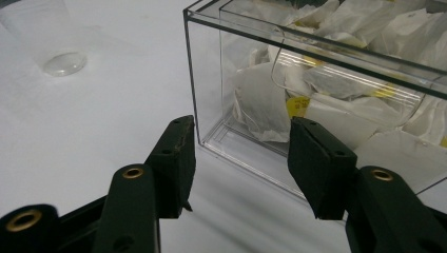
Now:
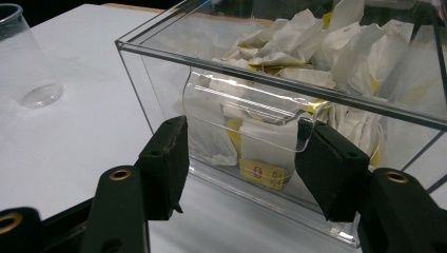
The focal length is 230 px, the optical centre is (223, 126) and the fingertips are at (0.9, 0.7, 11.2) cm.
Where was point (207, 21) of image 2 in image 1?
out of view
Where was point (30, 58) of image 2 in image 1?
[57, 22]
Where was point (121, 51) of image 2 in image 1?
[188, 21]
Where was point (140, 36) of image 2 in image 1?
[208, 7]
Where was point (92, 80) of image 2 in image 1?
[117, 52]
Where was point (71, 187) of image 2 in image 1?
[100, 161]
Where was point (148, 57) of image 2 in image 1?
[217, 30]
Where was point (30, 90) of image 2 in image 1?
[52, 56]
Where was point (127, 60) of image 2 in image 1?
[191, 32]
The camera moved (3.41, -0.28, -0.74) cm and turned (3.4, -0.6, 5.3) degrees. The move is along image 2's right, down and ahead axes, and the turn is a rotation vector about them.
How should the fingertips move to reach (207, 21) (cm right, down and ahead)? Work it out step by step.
In image 1: out of view, so can't triangulate
Estimated depth ≈ 18.6 cm
Right of the camera = (x - centre x) · depth / focal length = (207 - 223) · 18.6 / 230 = -1.3 cm
Down from the camera = (y - centre y) · depth / focal length = (21 - 126) · 18.6 / 230 = -8.5 cm
From the fingertips = (right, down, depth) - fingertips = (-1.3, -8.5, 18.6) - (0.9, 0.7, 11.2) = (-2.2, -9.2, 7.4) cm
Between the fingers? no
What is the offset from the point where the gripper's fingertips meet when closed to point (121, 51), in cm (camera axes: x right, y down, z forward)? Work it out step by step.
In image 1: (188, 21)
Lens distortion: small
Without the rotation = (188, 21) rotated by (-3.4, 0.6, -5.3) degrees = (183, 41)
Parallax in x = 183 - 121 = 62 px
Pixels from centre = 183 - 223 = -40 px
Depth = (focal length · move right - pixels from centre · move ahead) / parallax = (230 · 3.41 - (-40) · (-0.74)) / 62 = (784.3 - 29.6) / 62 = 754.7 / 62 = 12.2 cm
Right of the camera = (x - centre x) · depth / focal length = (121 - 223) · 12.2 / 230 = -5.4 cm
Down from the camera = (y - centre y) · depth / focal length = (51 - 126) · 12.2 / 230 = -4.0 cm
From the fingertips = (right, down, depth) - fingertips = (-5.4, -4.0, 12.2) - (0.9, 0.7, 11.2) = (-6.3, -4.7, 1.0) cm
Between the fingers? no
